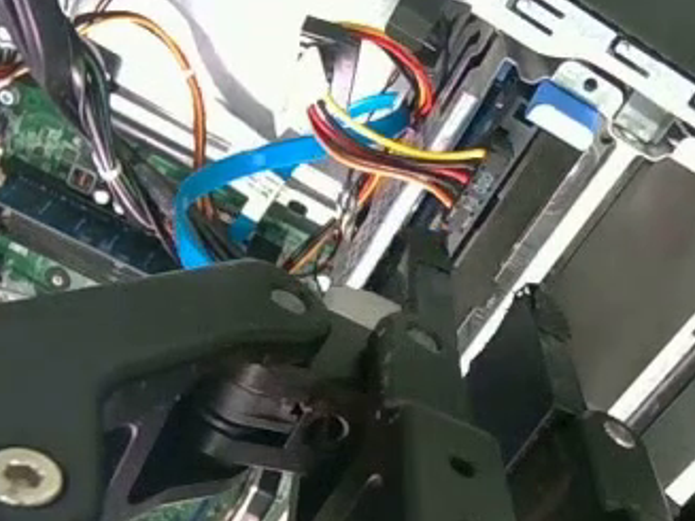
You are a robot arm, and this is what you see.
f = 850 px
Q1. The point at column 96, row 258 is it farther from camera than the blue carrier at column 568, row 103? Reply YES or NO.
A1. YES

